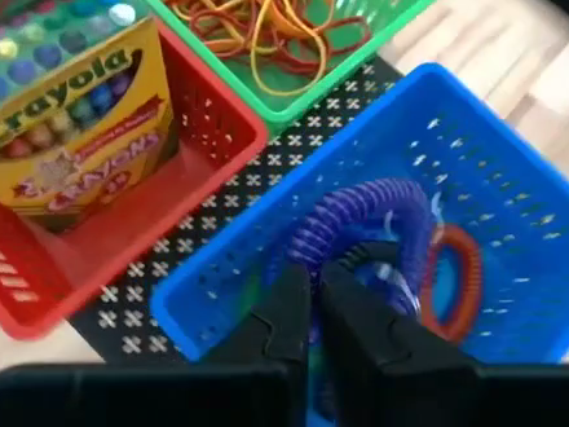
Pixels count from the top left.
the camera and the blue basket near (530, 196) more than 10 cm apart? yep
the camera and the red basket near (12, 272) more than 34 cm apart? nope
the camera and the point at (70, 9) more than 5.6 cm apart? yep
the camera and the point at (352, 372) more than 10 cm apart? nope
the camera and the point at (420, 67) more than 40 cm apart? nope
the camera and the point at (85, 236) more than 40 cm apart? nope
Measure the straight-line distance from the blue basket near (530, 196) to the red basket near (12, 272). Report lengths in cm. 21.0
